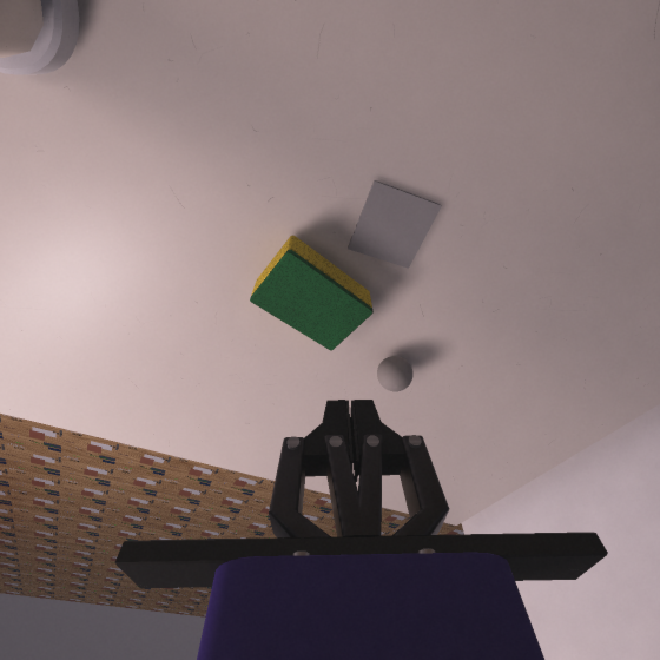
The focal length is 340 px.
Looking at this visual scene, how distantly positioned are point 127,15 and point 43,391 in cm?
41.7

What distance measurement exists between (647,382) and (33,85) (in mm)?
670

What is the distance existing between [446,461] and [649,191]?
1.349ft

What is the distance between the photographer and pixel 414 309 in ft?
1.154

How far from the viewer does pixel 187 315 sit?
35.4cm

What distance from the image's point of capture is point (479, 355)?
0.391m

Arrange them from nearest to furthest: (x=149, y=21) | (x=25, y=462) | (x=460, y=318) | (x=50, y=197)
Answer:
(x=149, y=21) → (x=50, y=197) → (x=460, y=318) → (x=25, y=462)

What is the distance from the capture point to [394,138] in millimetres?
256

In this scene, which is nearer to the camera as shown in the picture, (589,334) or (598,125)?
(598,125)

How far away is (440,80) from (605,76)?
0.372 feet

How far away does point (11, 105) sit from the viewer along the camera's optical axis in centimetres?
24.2

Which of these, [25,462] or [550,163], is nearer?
[550,163]

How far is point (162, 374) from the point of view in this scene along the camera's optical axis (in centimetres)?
40.7

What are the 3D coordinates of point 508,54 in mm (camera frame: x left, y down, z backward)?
(-119, -184, -226)

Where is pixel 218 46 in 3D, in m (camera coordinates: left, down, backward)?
(0.073, -0.186, -0.223)

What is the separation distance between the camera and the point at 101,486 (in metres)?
1.911

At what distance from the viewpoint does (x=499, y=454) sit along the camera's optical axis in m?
0.515
